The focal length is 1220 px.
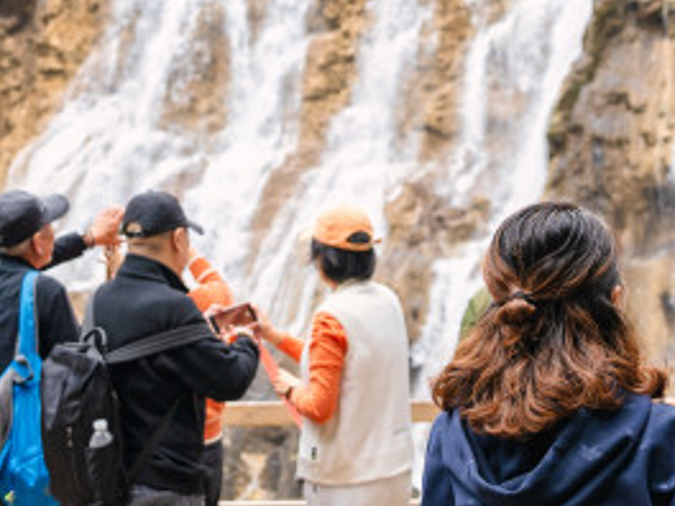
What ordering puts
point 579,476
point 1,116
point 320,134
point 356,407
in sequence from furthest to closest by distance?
point 1,116
point 320,134
point 356,407
point 579,476

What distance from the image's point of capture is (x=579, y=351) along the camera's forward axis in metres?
2.01

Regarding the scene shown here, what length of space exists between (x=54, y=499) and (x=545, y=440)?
94.0 inches

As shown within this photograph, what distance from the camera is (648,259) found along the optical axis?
525 inches

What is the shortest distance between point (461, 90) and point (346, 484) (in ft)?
47.4

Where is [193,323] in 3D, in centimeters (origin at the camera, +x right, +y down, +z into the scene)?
(-43, 21, 374)

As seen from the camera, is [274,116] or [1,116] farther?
[1,116]

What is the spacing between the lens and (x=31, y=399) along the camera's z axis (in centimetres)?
413

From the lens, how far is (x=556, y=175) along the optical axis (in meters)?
14.5

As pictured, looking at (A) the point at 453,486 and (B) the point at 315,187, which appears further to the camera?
(B) the point at 315,187

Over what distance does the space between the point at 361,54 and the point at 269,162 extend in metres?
2.31

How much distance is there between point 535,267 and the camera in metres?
2.04

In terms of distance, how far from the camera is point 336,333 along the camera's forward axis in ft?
12.3

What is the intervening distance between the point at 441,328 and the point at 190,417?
1025 cm

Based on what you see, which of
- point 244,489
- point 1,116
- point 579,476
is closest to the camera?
point 579,476

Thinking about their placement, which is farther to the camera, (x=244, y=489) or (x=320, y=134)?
(x=320, y=134)

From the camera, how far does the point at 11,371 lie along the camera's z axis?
413cm

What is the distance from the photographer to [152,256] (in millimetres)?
3855

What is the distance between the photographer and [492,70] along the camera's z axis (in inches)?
683

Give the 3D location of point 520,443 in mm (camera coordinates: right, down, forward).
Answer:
(301, 313, 1988)

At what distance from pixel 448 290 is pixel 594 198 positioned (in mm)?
2052

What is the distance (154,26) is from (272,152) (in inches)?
174

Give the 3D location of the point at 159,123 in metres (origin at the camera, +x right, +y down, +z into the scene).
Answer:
(-2.95, -2.17, 20.87)
